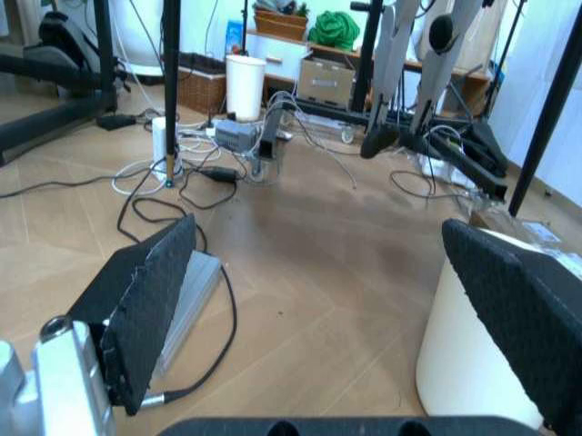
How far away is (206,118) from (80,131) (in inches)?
26.67

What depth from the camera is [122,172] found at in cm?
110.9

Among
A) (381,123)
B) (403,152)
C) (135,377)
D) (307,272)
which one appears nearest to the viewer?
(135,377)

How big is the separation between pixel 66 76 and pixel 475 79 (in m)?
2.724

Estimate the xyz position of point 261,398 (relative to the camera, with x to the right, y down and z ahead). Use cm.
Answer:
(-5.2, 25.3, 55.1)

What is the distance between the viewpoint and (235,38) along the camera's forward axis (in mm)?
2294

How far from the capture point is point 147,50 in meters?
2.139

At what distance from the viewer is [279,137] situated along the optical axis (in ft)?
5.695

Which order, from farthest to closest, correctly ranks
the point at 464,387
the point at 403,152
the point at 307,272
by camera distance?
the point at 403,152 > the point at 307,272 > the point at 464,387

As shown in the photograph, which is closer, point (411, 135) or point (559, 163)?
point (411, 135)

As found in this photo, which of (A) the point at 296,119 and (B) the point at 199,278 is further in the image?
(A) the point at 296,119

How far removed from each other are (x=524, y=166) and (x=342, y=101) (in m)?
1.229

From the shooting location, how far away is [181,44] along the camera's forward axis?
2492 millimetres

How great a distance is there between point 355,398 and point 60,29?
6.316 ft

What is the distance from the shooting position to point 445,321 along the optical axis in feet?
1.640

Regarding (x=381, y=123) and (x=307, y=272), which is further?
(x=381, y=123)

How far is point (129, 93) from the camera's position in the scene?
6.524 ft

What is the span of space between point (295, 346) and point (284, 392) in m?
0.096

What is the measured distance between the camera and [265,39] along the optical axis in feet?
7.063

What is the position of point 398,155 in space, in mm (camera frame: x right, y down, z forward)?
(692, -300, 1861)

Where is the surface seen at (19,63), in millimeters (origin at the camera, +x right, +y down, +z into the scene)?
(-1413, -611, 1526)

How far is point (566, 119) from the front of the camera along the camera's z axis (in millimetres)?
1577

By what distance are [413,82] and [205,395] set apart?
7.900 feet
